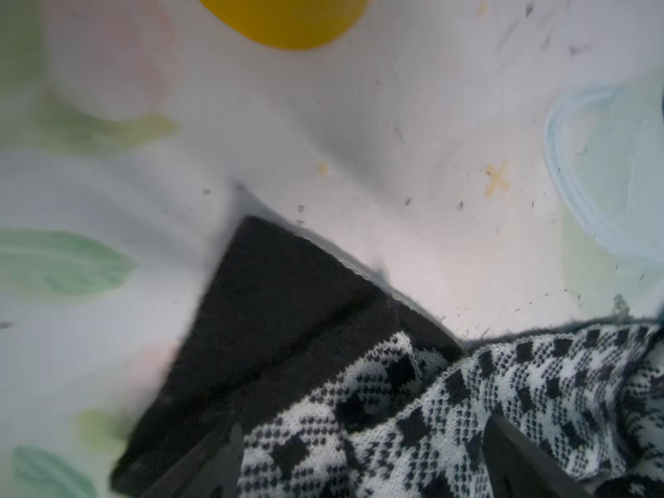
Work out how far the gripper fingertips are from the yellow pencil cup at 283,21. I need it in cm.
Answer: Roughly 15.6 cm.
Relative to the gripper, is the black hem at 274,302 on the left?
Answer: Yes.
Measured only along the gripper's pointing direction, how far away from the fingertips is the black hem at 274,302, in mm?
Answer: Roughly 62 mm.
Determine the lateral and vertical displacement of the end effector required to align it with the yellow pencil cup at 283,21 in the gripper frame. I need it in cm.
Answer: Left: 3.4 cm, then up: 12.2 cm.
